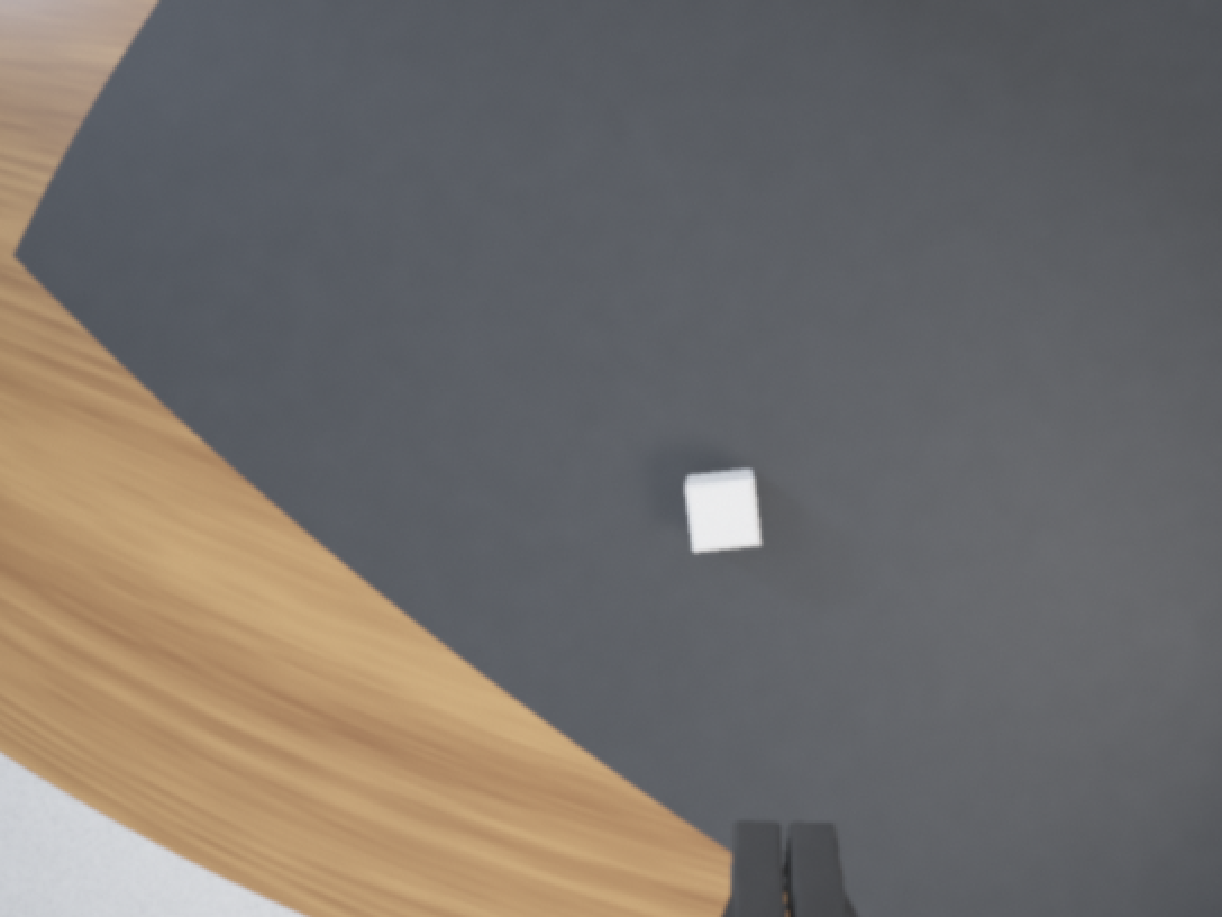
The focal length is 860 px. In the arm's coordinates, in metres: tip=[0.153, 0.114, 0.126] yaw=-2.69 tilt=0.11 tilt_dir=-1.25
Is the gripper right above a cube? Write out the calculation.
Cube: at (722, 511)
Spot straight below the gripper: (746, 548)
Gap right in the image ≈ -0.009 m
Gap up in the image ≈ 0.016 m
Image right, in the arm's axes = (cos(yaw), sin(yaw)) = (cos(-2.69), sin(-2.69)) = (-0.900, -0.436)
Image up, in the arm's axes = (-sin(yaw), cos(yaw)) = (0.436, -0.900)
Move = gap right × image right + gap up × image up = -0.009 × (-0.900, -0.436) + 0.016 × (0.436, -0.900) = (0.015, -0.010) m
New position = tip + move = (0.153, 0.114) + (0.015, -0.010) = (0.168, 0.104) m
Distance to move = √(0.015² + (-0.010)²) = 0.018 m
Lined up (within 0.02 m)? 0.018 < 0.02, so yes
